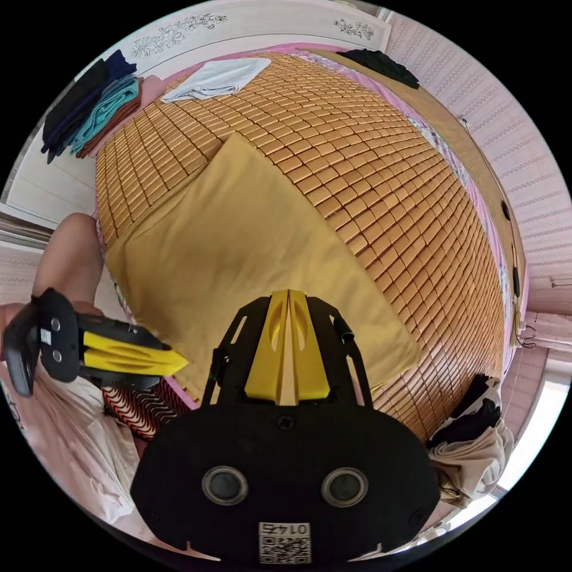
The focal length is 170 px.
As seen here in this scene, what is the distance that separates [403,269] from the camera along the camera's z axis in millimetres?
261

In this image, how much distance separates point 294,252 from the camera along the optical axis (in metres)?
0.23

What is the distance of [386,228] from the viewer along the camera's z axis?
259 millimetres

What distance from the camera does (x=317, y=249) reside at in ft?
0.78

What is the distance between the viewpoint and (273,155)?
0.775 ft

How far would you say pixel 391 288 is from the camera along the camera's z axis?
256 millimetres

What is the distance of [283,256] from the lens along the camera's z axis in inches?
9.15

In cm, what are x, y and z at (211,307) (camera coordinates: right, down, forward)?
(-10.6, 2.1, 22.1)

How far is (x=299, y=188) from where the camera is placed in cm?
24.2

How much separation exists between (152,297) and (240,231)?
17.3 centimetres

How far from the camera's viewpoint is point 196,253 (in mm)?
220

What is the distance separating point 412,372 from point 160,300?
47.0 centimetres

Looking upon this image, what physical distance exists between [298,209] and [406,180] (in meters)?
0.28

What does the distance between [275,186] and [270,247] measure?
104 mm

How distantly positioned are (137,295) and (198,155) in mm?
268

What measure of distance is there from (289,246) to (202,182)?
187mm

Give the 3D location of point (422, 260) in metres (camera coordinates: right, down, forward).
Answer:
(0.270, -0.062, 0.265)

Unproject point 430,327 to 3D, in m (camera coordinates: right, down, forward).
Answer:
(0.295, 0.073, 0.264)
